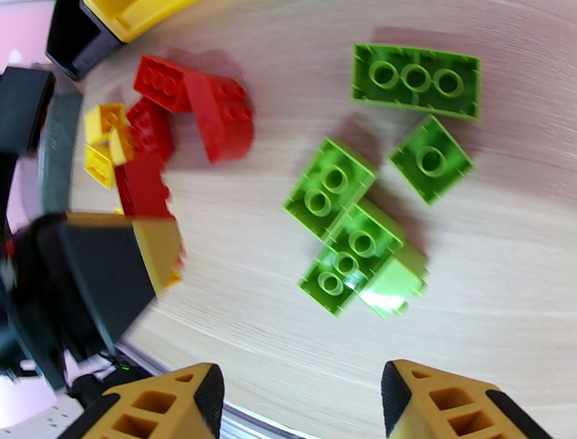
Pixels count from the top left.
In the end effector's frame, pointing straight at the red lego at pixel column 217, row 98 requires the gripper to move up.
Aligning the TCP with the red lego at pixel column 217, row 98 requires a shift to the left.
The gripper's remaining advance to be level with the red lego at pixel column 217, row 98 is 12.2 centimeters.
